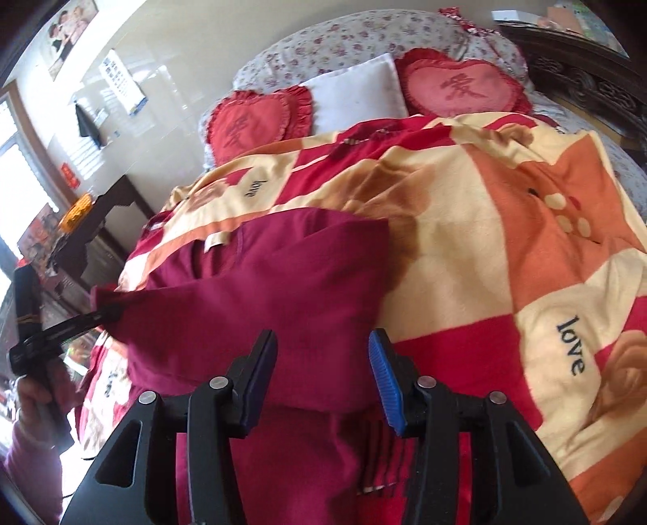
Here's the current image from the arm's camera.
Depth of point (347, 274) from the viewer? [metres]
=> 0.192 m
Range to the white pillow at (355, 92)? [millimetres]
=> 569 mm
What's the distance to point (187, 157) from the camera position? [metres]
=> 1.237 m
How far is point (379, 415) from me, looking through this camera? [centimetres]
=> 16.1 cm
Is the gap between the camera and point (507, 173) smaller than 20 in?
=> yep
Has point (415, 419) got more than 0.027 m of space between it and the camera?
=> yep
